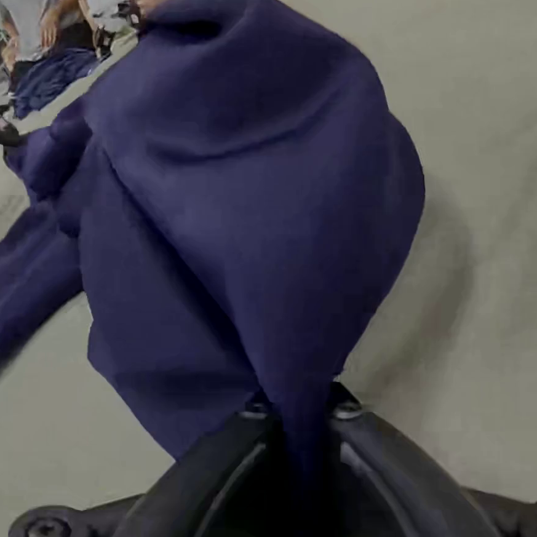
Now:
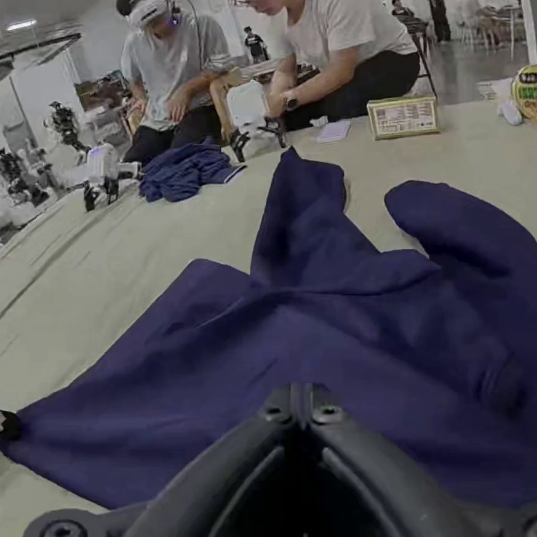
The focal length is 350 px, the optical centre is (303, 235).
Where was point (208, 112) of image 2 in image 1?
[81, 29]
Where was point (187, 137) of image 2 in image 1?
[62, 57]
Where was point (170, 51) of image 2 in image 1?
out of view
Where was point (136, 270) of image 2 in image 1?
[1, 176]
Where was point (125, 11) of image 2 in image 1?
out of view
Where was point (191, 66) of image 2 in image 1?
out of view
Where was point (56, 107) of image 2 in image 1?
out of view
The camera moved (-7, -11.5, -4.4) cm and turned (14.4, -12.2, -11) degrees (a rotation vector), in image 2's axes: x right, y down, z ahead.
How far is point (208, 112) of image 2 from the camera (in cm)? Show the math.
Match in image 1: (81, 29)
Lens distortion: too large to triangulate
Depth ≈ 146.4 cm
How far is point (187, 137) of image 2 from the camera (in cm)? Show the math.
Match in image 1: (62, 57)
Lens distortion: too large to triangulate
Depth ≈ 136.0 cm
